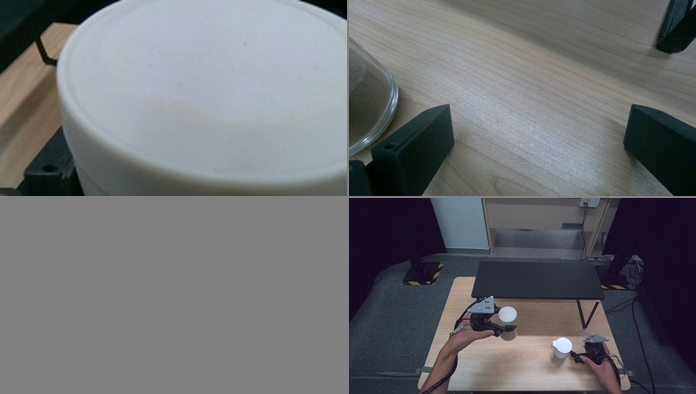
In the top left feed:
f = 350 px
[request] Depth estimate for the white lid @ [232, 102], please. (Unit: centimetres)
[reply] approx. 6.1 centimetres
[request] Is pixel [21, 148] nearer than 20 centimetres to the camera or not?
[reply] no
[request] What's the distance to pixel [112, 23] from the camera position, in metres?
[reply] approx. 0.077 metres
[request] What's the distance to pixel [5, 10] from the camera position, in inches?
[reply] approx. 7.3 inches
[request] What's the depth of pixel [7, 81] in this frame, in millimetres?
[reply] approx. 517 millimetres
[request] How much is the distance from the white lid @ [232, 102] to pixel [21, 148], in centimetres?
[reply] approx. 40.8 centimetres
